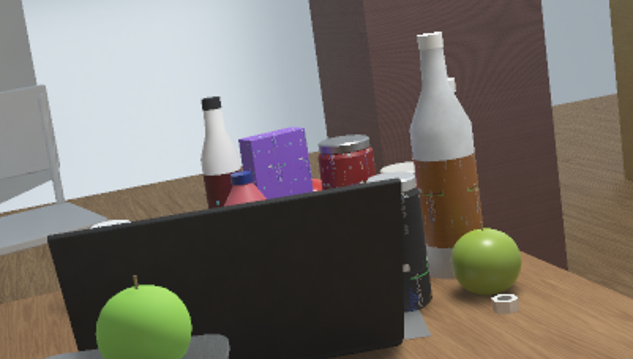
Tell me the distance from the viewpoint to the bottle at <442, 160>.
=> 1149mm
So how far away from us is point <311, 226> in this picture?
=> 880mm
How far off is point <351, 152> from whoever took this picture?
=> 1362mm
